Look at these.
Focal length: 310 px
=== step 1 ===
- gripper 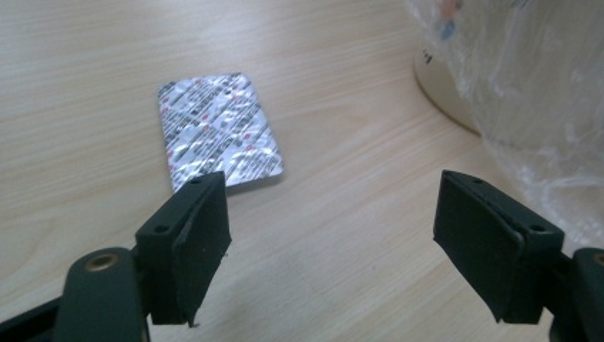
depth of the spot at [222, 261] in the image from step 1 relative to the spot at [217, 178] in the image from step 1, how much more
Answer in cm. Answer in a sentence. With the spot at [217, 178] in the image from step 1 set to zero depth, the spot at [222, 261] in the image from step 1 sits at 5.2 cm.
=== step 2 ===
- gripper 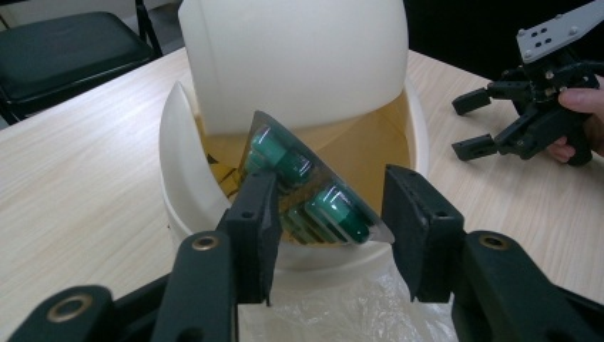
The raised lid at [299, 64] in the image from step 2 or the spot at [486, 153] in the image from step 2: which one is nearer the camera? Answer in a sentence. Between the spot at [486, 153] in the image from step 2 and the raised lid at [299, 64] in the image from step 2, the nearer to the camera turns out to be the raised lid at [299, 64] in the image from step 2.
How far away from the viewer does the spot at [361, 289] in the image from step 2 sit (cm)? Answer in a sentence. The distance between the lens and the spot at [361, 289] in the image from step 2 is 24.9 cm.
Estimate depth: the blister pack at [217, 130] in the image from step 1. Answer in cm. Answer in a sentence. The blister pack at [217, 130] in the image from step 1 has a depth from the camera of 17.8 cm.
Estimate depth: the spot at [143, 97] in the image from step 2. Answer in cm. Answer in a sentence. Seen from the camera, the spot at [143, 97] in the image from step 2 lies at a depth of 39.6 cm.
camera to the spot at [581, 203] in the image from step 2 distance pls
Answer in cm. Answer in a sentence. The spot at [581, 203] in the image from step 2 lies at roughly 31.7 cm from the camera.
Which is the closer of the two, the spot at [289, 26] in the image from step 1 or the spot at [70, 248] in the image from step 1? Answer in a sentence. Of the spot at [289, 26] in the image from step 1 and the spot at [70, 248] in the image from step 1, nearest the camera position is the spot at [70, 248] in the image from step 1.
